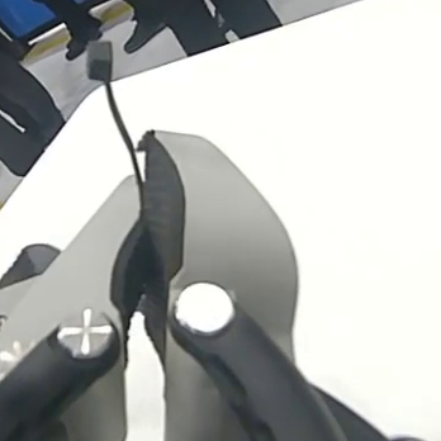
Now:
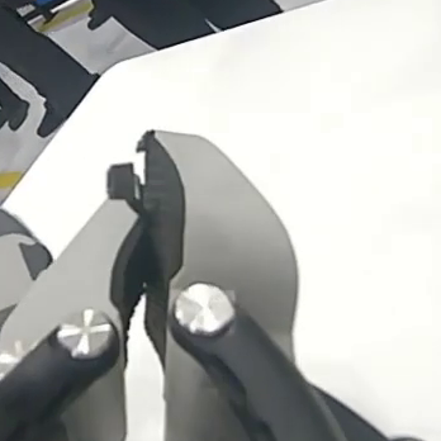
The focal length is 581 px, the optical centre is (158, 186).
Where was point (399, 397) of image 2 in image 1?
[414, 403]
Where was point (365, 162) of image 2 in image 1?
[360, 171]
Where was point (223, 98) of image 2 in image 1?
[211, 116]
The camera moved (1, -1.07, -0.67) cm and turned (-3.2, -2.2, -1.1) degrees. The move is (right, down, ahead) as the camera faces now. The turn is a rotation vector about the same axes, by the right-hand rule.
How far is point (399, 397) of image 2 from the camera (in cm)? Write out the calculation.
Same point in image 1: (414, 403)
Lens distortion: small
Without the rotation = (414, 403) rotated by (3.2, 2.2, 1.1) degrees = (432, 375)
Shift in x = 432 - 399 = 33 px
Pixels from centre = 432 - 158 = 274 px
Depth = (focal length × move right - pixels from centre × move ahead) / shift = (581 × 1 - 274 × (-0.67)) / 33 = (581 - (-183.58)) / 33 = 764.58 / 33 = 23.2 cm
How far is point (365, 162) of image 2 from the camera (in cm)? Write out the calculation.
Same point in image 1: (360, 171)
Lens distortion: small
Without the rotation = (360, 171) rotated by (3.2, 2.2, 1.1) degrees = (387, 142)
Shift in x = 387 - 365 = 22 px
Pixels from centre = 387 - 158 = 229 px
Depth = (focal length × move right - pixels from centre × move ahead) / shift = (581 × 1 - 229 × (-0.67)) / 22 = (581 - (-153.43)) / 22 = 734.43 / 22 = 33.4 cm
